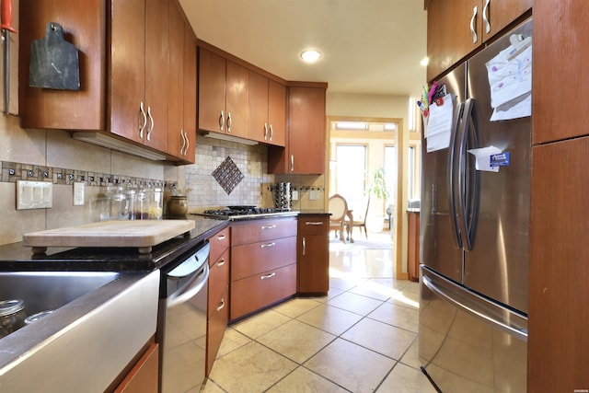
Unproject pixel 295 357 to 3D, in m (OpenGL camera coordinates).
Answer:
(0.01, -1.03, -1.66)

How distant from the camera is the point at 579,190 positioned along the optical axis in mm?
743

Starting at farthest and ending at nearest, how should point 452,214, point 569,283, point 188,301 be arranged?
point 452,214, point 188,301, point 569,283

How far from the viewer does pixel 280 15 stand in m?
1.85

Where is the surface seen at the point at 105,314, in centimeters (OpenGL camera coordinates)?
(-36, -23, -50)

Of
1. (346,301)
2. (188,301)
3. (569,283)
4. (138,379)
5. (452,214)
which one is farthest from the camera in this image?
(346,301)

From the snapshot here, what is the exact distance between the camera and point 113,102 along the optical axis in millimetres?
1097

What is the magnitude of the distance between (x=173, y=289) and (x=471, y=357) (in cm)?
132

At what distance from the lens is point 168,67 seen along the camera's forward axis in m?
1.63

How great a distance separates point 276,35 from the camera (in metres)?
2.08

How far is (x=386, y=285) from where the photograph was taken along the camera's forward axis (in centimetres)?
302

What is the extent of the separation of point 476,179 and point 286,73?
216 centimetres

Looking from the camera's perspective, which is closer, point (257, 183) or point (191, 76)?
point (191, 76)

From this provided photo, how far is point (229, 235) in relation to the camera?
6.50ft

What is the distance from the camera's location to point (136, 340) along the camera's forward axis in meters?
0.63

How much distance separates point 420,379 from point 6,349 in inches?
70.2

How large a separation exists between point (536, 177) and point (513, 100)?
33 centimetres

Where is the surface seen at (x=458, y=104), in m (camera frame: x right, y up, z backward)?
(0.78, 0.44, -1.25)

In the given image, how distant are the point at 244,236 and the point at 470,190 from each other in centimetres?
154

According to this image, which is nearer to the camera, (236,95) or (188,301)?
(188,301)

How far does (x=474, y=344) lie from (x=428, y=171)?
0.88 metres

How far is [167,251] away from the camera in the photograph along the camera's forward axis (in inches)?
34.0

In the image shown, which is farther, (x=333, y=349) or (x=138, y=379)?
(x=333, y=349)
